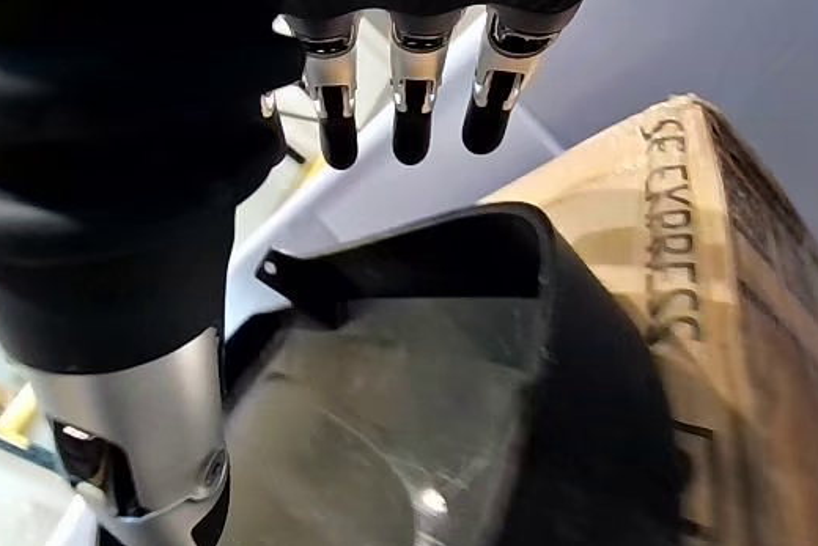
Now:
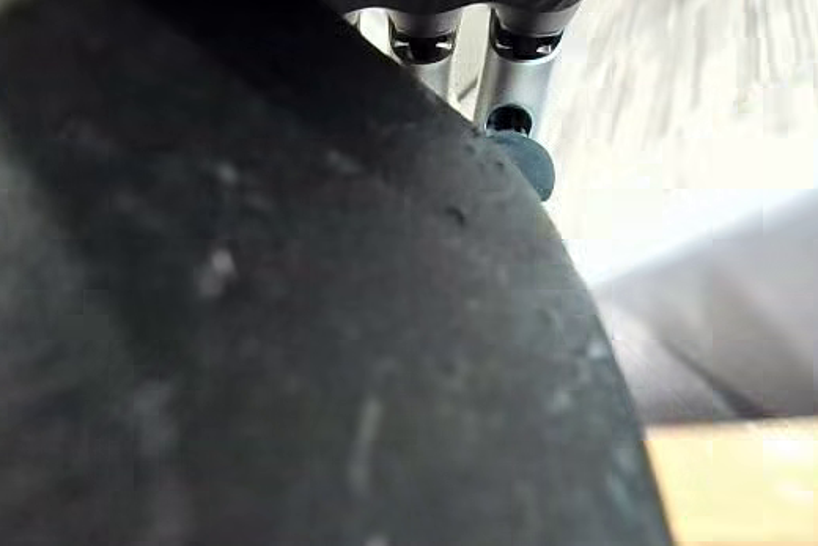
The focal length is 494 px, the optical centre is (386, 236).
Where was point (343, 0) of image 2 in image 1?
on the gripper
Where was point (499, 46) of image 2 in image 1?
on the gripper
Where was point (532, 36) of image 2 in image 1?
on the gripper
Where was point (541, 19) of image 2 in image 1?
on the gripper
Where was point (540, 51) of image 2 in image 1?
on the gripper
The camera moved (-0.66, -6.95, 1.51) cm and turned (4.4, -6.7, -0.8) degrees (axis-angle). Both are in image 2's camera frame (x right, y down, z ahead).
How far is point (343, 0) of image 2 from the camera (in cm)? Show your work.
In image 1: it moves with the camera, so can't triangulate
Estimated depth ≈ 8.5 cm
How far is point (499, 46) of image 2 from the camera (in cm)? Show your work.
In image 1: it moves with the camera, so can't triangulate
Estimated depth ≈ 12.0 cm
